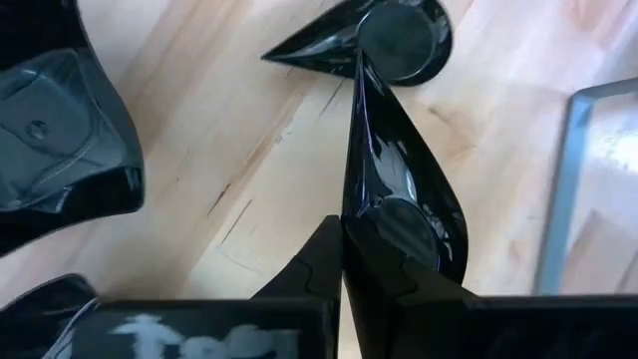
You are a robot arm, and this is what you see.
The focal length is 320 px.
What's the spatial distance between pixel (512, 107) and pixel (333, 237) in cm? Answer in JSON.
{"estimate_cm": 15}
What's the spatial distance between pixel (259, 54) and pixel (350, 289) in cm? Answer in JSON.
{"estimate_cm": 12}
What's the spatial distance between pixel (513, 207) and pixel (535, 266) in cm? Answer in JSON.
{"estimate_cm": 4}
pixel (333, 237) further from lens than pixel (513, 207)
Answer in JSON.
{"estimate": false}
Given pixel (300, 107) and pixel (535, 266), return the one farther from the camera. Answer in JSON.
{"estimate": "pixel (535, 266)"}
